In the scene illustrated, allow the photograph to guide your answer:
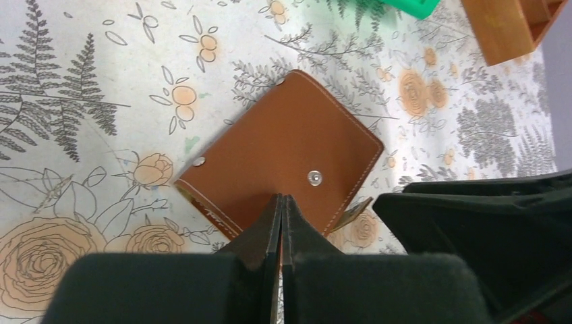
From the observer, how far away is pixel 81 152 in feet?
0.430

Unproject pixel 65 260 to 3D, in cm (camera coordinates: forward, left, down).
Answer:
(12.4, 9.6, 4.1)

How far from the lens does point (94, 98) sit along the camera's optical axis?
5.34 inches

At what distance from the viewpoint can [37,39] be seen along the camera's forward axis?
0.416 ft

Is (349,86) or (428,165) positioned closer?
(349,86)

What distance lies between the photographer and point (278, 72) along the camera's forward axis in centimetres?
19.4

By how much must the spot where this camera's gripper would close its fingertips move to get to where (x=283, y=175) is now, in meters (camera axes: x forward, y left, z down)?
(0.013, 0.000, -0.013)

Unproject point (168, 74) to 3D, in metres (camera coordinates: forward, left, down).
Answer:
(0.155, 0.064, -0.049)

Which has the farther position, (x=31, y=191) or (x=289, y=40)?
(x=289, y=40)

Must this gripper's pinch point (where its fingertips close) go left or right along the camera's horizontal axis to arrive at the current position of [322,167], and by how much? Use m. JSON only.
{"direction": "right", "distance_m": 0.023}

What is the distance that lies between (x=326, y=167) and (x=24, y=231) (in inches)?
5.71

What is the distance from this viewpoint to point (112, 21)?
14.3 cm

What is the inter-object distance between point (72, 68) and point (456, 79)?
1.142 ft

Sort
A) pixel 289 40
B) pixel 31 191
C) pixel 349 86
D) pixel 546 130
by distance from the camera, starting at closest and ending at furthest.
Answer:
pixel 31 191, pixel 289 40, pixel 349 86, pixel 546 130

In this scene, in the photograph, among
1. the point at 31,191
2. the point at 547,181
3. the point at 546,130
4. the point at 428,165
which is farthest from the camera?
the point at 546,130

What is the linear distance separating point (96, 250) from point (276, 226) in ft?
0.294

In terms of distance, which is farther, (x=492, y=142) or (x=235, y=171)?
(x=492, y=142)

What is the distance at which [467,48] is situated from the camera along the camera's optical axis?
34.3 cm

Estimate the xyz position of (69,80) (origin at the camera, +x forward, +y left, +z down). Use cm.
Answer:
(13.1, 10.0, -3.9)

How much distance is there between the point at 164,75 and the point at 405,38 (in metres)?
0.229

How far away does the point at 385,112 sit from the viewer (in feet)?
0.815

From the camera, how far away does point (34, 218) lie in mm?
120

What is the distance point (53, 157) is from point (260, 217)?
0.096 m

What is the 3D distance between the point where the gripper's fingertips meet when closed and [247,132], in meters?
0.043

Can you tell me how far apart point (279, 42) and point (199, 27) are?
2.15 inches

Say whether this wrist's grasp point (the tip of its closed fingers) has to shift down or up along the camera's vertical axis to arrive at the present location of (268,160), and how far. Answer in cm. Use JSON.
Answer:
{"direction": "up", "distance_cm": 2.1}

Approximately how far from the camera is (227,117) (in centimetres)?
17.1
